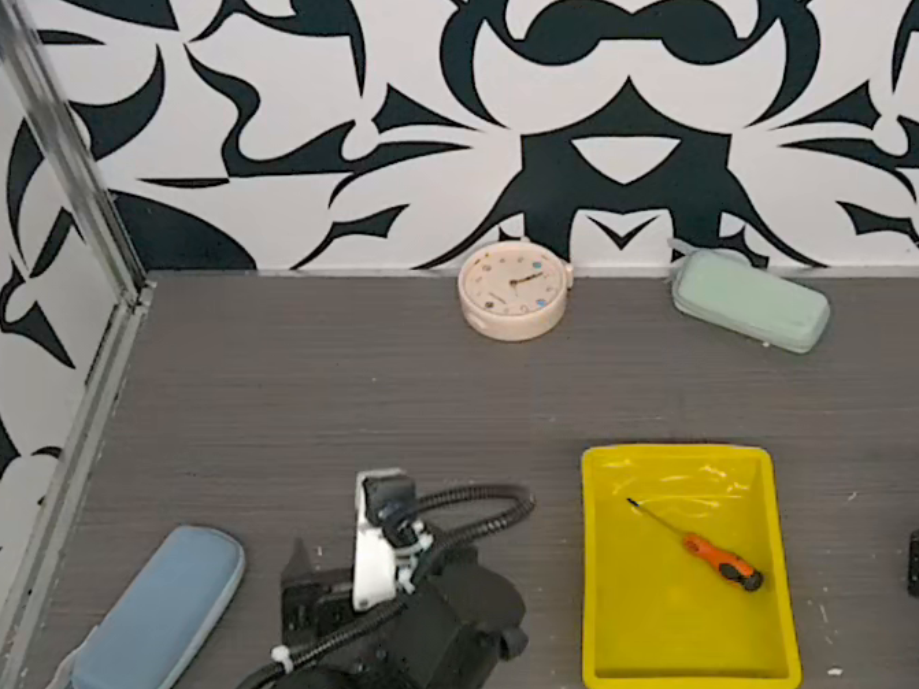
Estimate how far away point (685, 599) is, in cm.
97.0
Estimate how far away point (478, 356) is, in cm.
116.9
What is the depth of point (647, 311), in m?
1.199
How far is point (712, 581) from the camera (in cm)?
97.2
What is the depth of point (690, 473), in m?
1.047
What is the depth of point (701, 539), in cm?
99.8
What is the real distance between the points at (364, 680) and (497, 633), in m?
0.088
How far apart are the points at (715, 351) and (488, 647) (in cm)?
62.4
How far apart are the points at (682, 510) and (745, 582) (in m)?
0.106
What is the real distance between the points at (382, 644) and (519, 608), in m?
0.084
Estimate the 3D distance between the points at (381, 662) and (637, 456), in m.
0.430
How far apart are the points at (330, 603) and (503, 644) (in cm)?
14.4
